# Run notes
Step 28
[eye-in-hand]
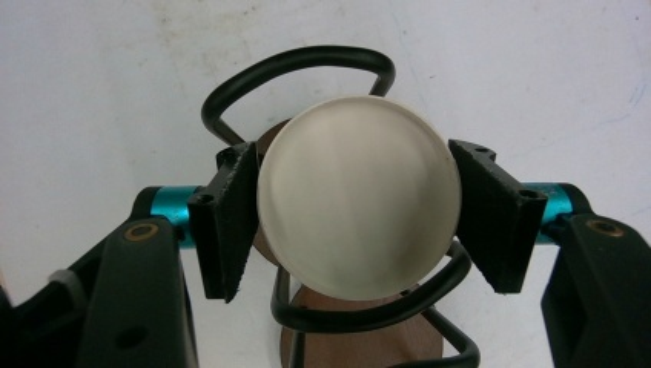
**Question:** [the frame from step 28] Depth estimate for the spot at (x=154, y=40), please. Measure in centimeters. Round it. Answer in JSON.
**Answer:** {"result_cm": 23}

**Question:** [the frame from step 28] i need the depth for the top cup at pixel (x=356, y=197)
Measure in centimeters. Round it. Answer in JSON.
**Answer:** {"result_cm": 9}

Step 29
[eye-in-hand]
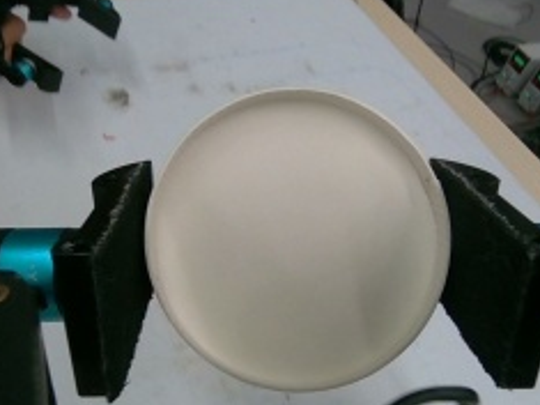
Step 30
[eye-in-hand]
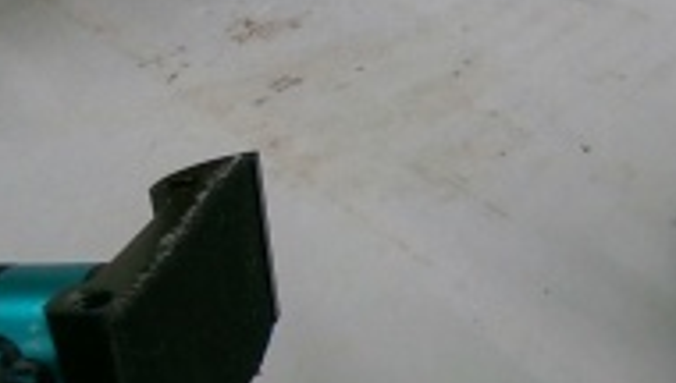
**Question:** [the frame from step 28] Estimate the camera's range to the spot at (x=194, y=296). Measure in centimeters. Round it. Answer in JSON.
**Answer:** {"result_cm": 22}

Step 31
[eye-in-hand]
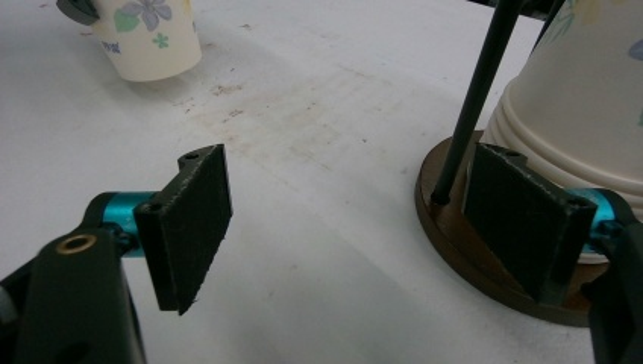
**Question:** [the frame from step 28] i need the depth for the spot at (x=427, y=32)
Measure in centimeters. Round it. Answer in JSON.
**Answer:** {"result_cm": 24}

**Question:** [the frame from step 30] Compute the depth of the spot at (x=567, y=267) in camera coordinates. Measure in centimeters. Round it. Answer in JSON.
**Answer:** {"result_cm": 16}

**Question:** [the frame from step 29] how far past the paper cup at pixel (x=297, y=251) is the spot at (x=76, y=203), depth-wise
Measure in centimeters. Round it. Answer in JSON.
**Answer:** {"result_cm": 30}

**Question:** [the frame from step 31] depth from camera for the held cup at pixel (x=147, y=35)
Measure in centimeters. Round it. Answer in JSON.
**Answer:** {"result_cm": 19}

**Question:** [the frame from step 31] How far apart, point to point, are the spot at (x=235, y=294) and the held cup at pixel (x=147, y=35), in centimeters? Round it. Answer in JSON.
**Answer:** {"result_cm": 16}

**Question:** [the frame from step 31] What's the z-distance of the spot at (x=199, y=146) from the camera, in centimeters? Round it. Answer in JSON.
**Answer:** {"result_cm": 19}

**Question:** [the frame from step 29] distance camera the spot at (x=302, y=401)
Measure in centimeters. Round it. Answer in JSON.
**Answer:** {"result_cm": 32}

